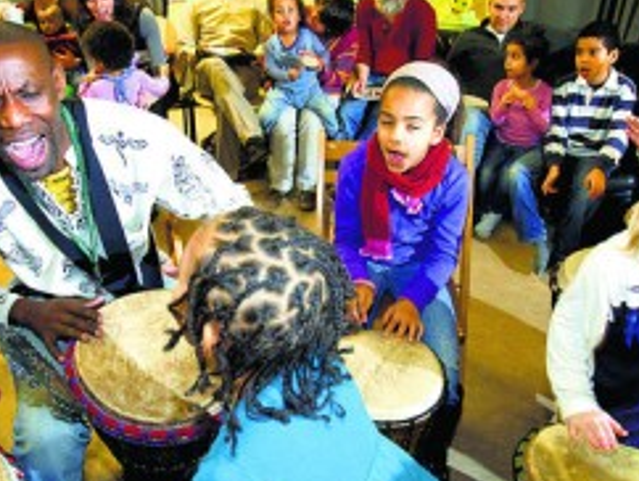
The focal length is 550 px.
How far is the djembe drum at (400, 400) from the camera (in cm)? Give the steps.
Opposite edges: (358, 330), (416, 455)
True span ≈ 35.5 cm
Apparent span = sqrt((416 - 358)^2 + (455 - 330)^2) = 138 px
Distance = focal length * true span / apparent span = 550 * 35.5 / 138 = 141.5 cm
